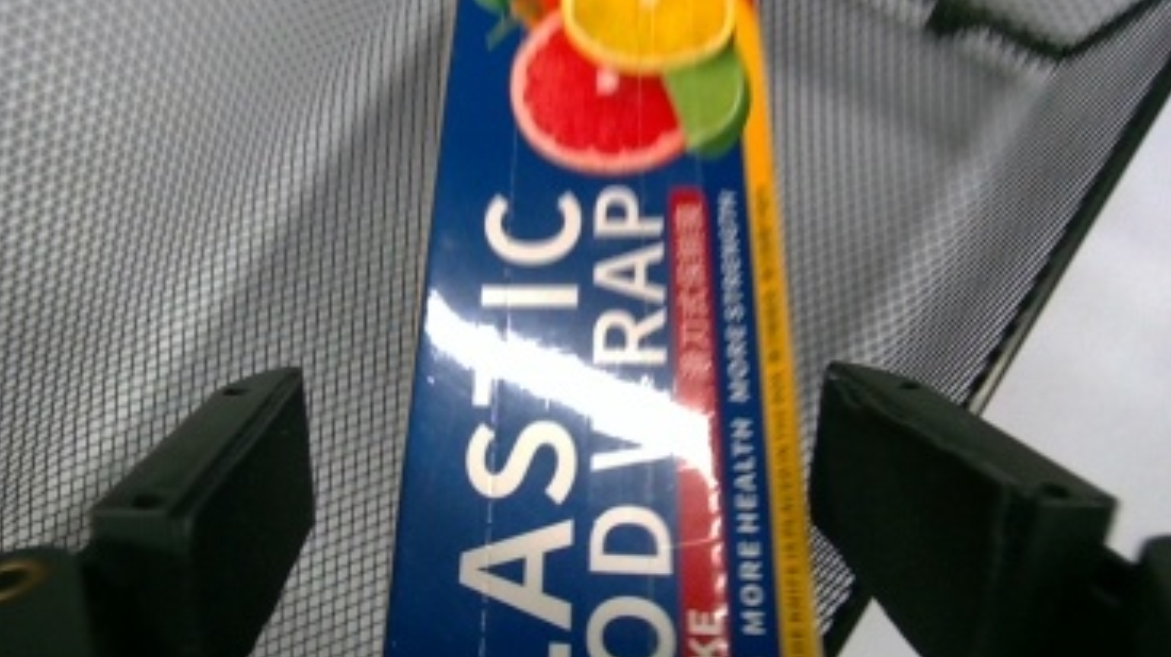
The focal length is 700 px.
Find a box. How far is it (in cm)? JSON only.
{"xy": [601, 617], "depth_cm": 8.1}
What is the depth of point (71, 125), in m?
0.22
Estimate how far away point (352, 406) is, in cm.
19.7
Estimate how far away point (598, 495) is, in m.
0.09
